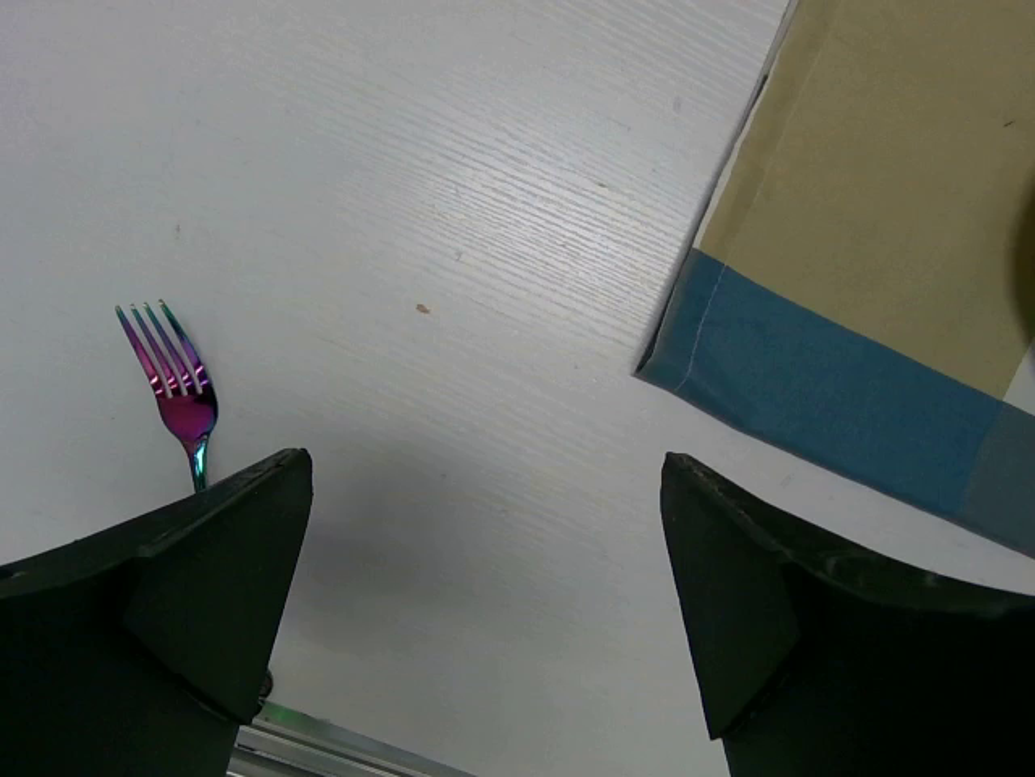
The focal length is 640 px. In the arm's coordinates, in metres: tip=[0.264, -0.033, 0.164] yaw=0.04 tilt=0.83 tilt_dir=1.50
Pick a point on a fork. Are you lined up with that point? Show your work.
Fork: at (175, 389)
Where the gripper would land if lowered straight down: (457, 409)
Gap right in the picture ≈ -0.130 m
Gap up in the picture ≈ 0.010 m
Picture right, in the arm's axes = (cos(yaw), sin(yaw)) = (cos(0.04), sin(0.04)) = (0.999, 0.040)
Picture up, in the arm's axes = (-sin(yaw), cos(yaw)) = (-0.040, 0.999)
Move = gap right · picture right + gap up · picture up = -0.130 · (0.999, 0.040) + 0.010 · (-0.040, 0.999) = (-0.130, 0.005) m
Target = tip + move = (0.264, -0.033) + (-0.130, 0.005) = (0.134, -0.028) m
Distance to move = √((-0.130)² + 0.005²) = 0.130 m
Lined up (within 0.02 m)? 0.130 ≥ 0.02, so no
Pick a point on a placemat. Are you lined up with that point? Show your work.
Placemat: at (872, 178)
Where the gripper would land if lowered straight down: (457, 409)
Gap right in the picture ≈ 0.200 m
Gap up in the picture ≈ 0.111 m
Picture right, in the arm's axes = (cos(yaw), sin(yaw)) = (cos(0.04), sin(0.04)) = (0.999, 0.040)
Picture up, in the arm's axes = (-sin(yaw), cos(yaw)) = (-0.040, 0.999)
Move = gap right · picture right + gap up · picture up = 0.200 · (0.999, 0.040) + 0.111 · (-0.040, 0.999) = (0.195, 0.119) m
Target = tip + move = (0.264, -0.033) + (0.195, 0.119) = (0.459, 0.086) m
Distance to move = √(0.195² + 0.119²) = 0.228 m
Lined up (within 0.02 m)? 0.228 ≥ 0.02, so no
